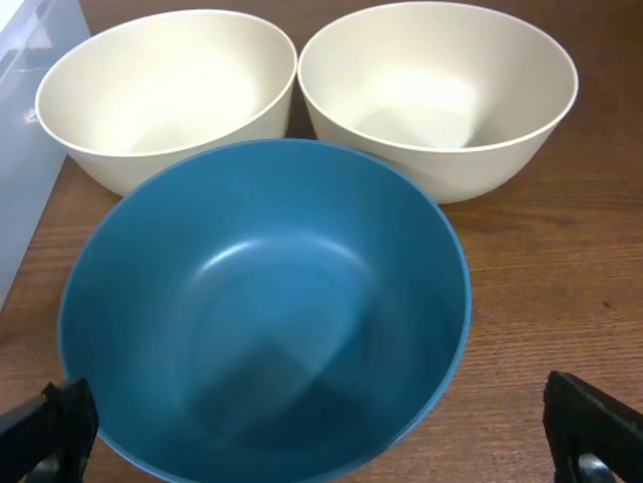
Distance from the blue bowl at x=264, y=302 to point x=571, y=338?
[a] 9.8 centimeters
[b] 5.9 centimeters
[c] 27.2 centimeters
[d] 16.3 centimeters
d
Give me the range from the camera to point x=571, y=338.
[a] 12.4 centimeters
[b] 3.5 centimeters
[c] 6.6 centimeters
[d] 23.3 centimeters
d
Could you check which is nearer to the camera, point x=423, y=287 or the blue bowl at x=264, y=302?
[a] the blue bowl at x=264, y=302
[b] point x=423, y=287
b
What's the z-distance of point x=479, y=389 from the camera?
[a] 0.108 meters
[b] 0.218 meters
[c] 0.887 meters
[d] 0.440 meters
b
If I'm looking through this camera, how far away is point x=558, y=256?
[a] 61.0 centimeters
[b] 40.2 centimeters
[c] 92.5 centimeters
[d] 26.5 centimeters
d
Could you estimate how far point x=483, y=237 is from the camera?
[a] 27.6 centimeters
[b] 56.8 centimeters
a
